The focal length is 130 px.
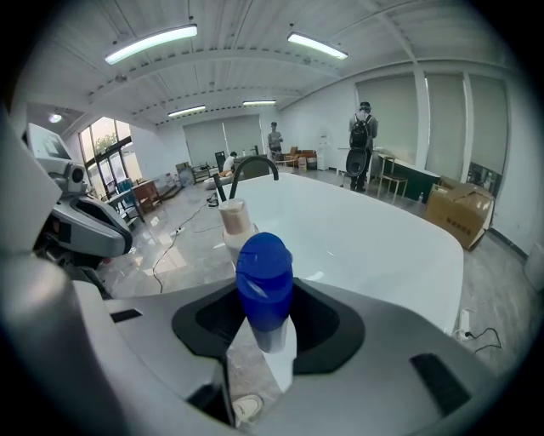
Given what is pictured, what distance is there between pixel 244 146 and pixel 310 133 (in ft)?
9.37

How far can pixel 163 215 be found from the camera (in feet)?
7.77

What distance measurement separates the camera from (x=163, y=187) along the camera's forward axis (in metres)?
4.32

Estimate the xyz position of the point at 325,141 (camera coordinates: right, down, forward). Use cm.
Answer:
(173.0, -240.9, 366.8)

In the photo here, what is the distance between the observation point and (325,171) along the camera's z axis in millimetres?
3911

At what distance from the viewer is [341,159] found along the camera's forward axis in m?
3.00

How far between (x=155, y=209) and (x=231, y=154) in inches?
121.71

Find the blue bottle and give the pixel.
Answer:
(265,280)

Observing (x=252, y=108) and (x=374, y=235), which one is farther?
(x=252, y=108)

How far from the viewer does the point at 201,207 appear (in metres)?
2.40

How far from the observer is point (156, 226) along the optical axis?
191.9cm

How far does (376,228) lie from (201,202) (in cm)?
305.7

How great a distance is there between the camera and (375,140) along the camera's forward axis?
2.44 m

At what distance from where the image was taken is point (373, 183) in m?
2.50

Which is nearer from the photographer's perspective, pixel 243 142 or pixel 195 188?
pixel 195 188

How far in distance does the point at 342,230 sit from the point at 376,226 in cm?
22.5

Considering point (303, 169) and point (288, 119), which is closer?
point (303, 169)

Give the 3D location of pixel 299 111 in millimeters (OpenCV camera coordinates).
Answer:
(1056, -4081, 4188)
